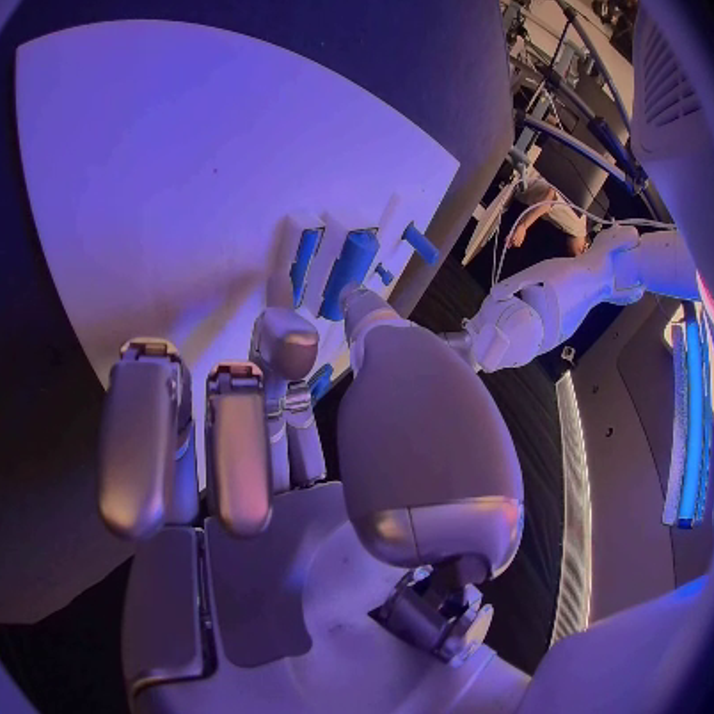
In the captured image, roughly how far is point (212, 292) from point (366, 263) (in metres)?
0.10

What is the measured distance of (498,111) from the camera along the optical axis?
0.26m

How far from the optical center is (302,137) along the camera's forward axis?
91 millimetres

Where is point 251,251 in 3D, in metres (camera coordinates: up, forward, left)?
(0.044, 0.111, 0.054)

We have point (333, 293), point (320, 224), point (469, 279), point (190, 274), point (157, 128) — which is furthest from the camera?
point (469, 279)

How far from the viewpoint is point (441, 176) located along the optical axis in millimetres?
249

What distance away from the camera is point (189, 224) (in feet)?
0.24

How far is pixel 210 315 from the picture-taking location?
0.11m

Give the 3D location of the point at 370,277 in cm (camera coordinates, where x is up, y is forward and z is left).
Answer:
(6.8, 25.5, -1.5)

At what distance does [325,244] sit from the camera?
141 mm

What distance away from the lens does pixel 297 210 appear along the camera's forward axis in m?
0.12

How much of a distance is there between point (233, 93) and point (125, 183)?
45 mm

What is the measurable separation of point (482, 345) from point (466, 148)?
0.22 metres

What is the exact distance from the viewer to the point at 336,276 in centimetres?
15.8

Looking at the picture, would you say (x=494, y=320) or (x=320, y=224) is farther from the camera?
(x=494, y=320)

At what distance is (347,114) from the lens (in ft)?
0.33

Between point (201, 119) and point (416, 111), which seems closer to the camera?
point (201, 119)

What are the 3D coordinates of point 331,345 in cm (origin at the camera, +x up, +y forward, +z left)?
(1.2, 32.0, 3.4)

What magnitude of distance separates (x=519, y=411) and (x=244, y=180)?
7.284ft

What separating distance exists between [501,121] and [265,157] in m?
0.46

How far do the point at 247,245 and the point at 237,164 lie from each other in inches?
1.44

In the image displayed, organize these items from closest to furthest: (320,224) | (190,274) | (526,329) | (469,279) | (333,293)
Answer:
(190,274)
(320,224)
(333,293)
(526,329)
(469,279)

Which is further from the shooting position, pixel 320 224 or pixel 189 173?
pixel 320 224
